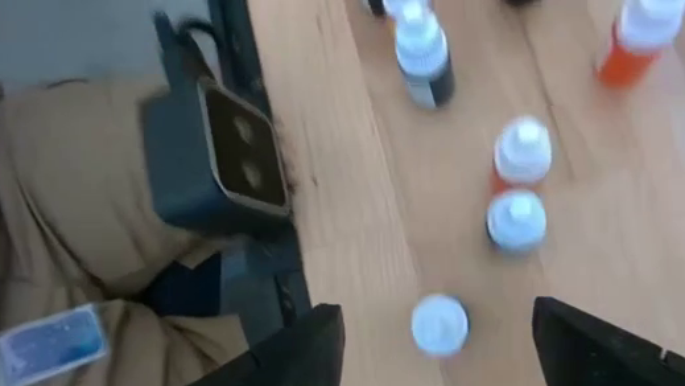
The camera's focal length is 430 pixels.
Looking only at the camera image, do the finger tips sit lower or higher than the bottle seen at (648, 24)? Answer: lower
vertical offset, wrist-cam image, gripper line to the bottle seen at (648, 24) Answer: up by 2.8in
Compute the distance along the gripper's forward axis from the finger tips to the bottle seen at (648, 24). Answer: 1.9in
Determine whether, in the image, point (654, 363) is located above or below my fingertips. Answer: below
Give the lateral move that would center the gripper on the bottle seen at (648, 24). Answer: right by 2.6in
